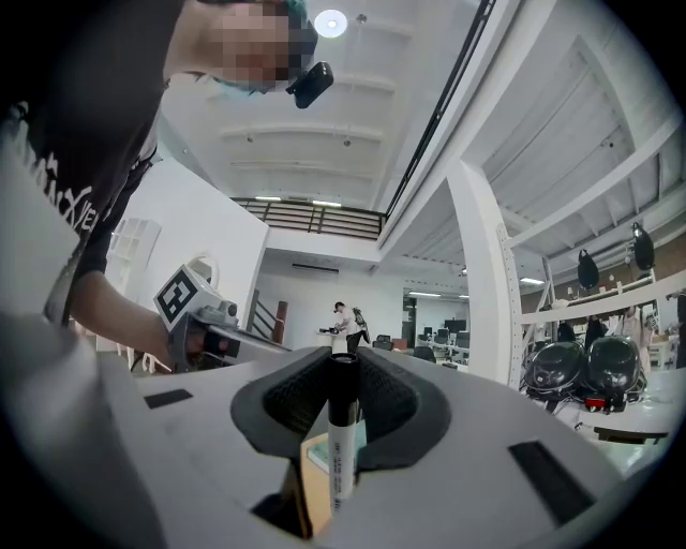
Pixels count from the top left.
<question>How far off is point (393, 284) from point (448, 174)?
(A) 5.0 ft
(B) 12.0 ft
(C) 7.7 ft
(D) 3.2 ft</question>
<answer>B</answer>
<question>Need depth of point (277, 125) from the camera.
(A) 18.4 ft
(B) 12.6 ft
(C) 8.6 ft
(D) 27.0 ft</question>
<answer>B</answer>
<question>What's nearer the camera in this picture, point (448, 174) or point (324, 135)?
(A) point (324, 135)
(B) point (448, 174)</question>
<answer>B</answer>
<question>What distance separates point (324, 135) from point (277, 125)?
(A) 5.1 ft
(B) 1.1 ft
(C) 2.4 ft
(D) 0.5 ft</question>
<answer>A</answer>
<question>I'd like the distance from the camera to point (303, 148).
(A) 4.9 ft
(B) 2.8 ft
(C) 8.7 ft
(D) 15.2 ft</question>
<answer>D</answer>
<question>Compute the depth of point (476, 250) in camera coordinates.
(A) 2.8 ft
(B) 5.0 ft</question>
<answer>A</answer>
<question>How far does point (295, 228) lie from the point of view of this shot?
(A) 11.9 ft
(B) 8.3 ft</question>
<answer>A</answer>
